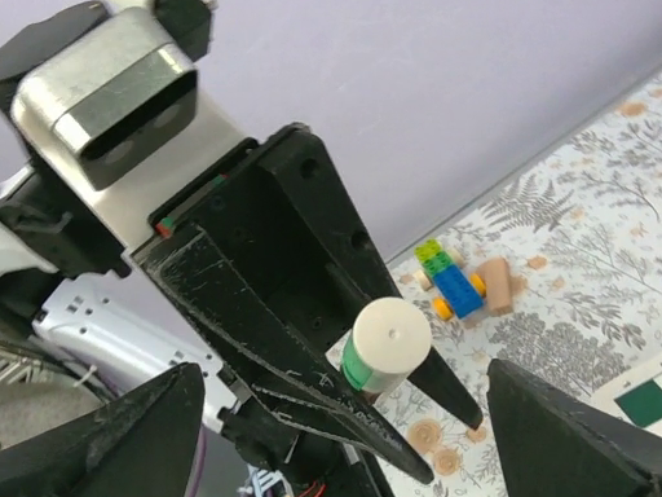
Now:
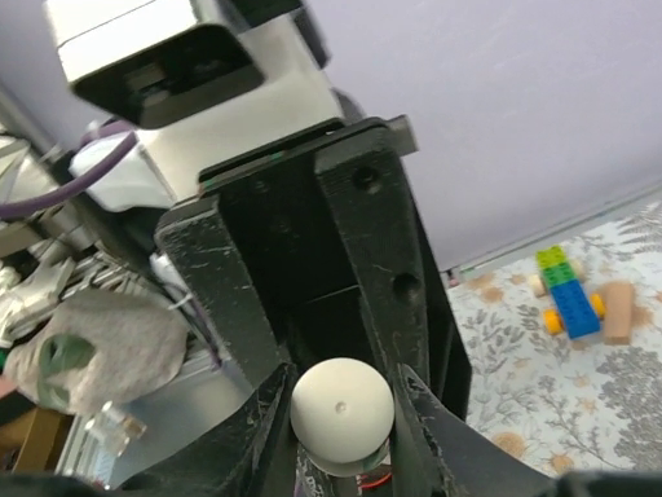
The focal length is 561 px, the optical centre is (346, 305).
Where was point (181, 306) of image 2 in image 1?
[87, 380]
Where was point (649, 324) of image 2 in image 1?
[526, 289]
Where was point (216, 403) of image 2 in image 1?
hidden
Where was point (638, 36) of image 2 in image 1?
[457, 43]
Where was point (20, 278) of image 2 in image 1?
out of view
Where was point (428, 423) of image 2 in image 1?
on the gripper
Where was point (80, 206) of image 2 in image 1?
out of view
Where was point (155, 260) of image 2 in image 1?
[37, 329]
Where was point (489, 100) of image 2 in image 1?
[341, 121]
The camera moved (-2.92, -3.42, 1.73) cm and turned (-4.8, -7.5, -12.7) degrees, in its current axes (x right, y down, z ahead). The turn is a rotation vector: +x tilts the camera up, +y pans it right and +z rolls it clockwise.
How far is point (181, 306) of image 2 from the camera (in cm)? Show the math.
In image 1: (87, 380)
Lens distortion: small
Corrected for the turn = (87, 380) rotated by (4.8, 7.5, 12.7) degrees = (167, 283)
Parallax in y = 283 − 306 = -23 px
Pixels from centre = 283 − 305 = -22 px
Depth = (focal length × move down − pixels from centre × move ahead) / parallax = (561 × (-3.42) − (-22) × 1.73) / (-23) = (-1918.62 − (-38.06)) / (-23) = -1880.56 / (-23) = 81.8 cm
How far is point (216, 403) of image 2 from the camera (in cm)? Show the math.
In image 1: hidden, so can't triangulate
Depth by eye ≈ 80.0 cm
